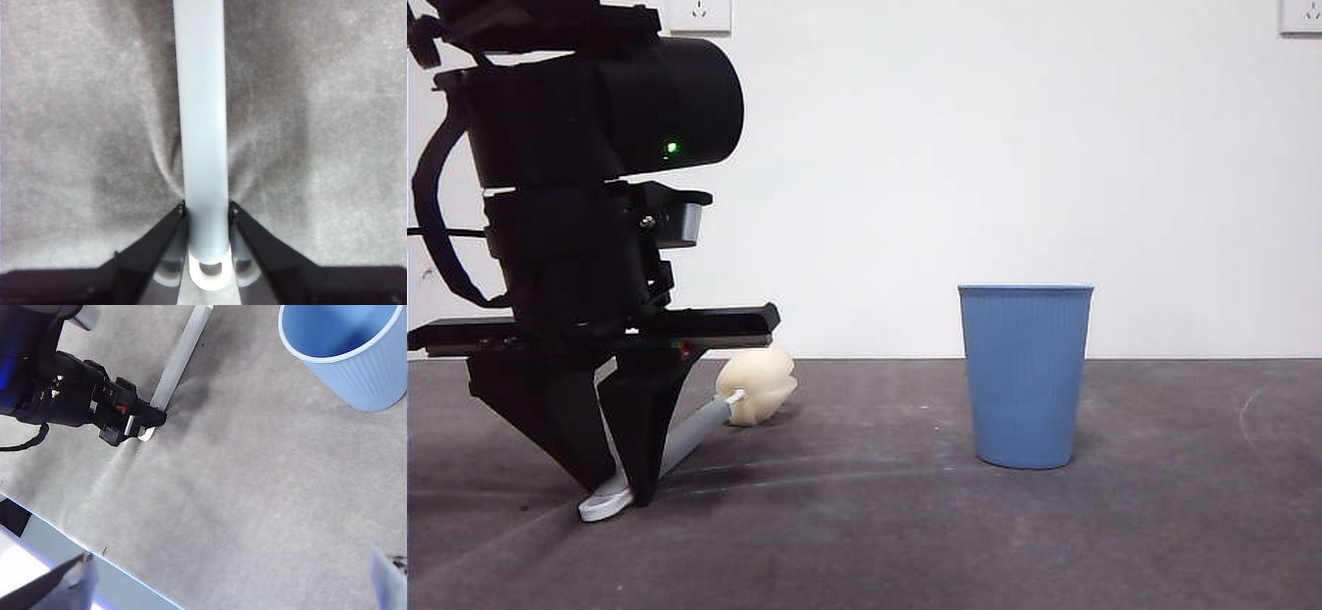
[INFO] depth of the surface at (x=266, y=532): 37 centimeters
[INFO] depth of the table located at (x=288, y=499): 37 centimeters
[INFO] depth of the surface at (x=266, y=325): 45 centimeters
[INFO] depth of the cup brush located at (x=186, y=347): 49 centimeters
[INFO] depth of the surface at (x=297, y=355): 28 centimeters
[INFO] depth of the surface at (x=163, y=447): 47 centimeters
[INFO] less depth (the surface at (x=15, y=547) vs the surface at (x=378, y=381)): the surface at (x=378, y=381)
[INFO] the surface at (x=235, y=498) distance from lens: 40 centimeters
